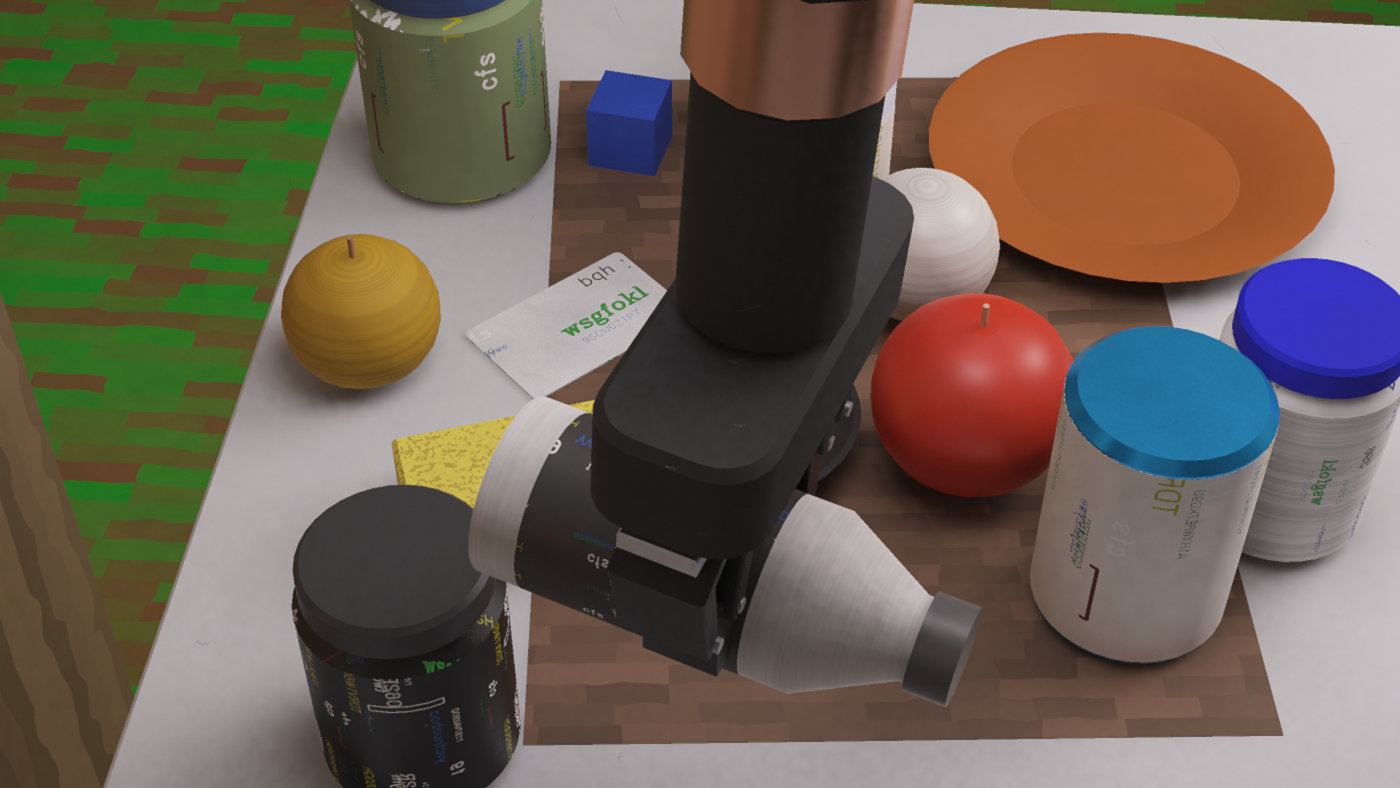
[request] How far back from the lens is the cube located at <629, 122>? Round it.
[reply] 37 inches
[request] Tell me how far it is between the cube located at <629, 122> and the can located at <1150, 492>. Round it.
[reply] 14 inches
[request] Which one's further back, the card located at <570, 325> or the can located at <1150, 492>?
[reply] The card
[request] I want to know how far the card located at <570, 325> is from the jar located at <1322, 398>. Round it.
[reply] 13 inches
[request] Is the spot at pixel <922, 298> nearer to the point the photo was taken from than the jar located at <1322, 398>?
[reply] No
[request] Quick one: the spot at pixel <395, 601> nearer the lens than the spot at pixel <323, 249>?
[reply] Yes
[request] Does the camera see the spot at pixel <375, 726> from a shorter distance than the spot at pixel <751, 263>?
[reply] No
[request] So how far away from us is the spot at pixel <1255, 373> in this picture? Round it.
[reply] 28 inches
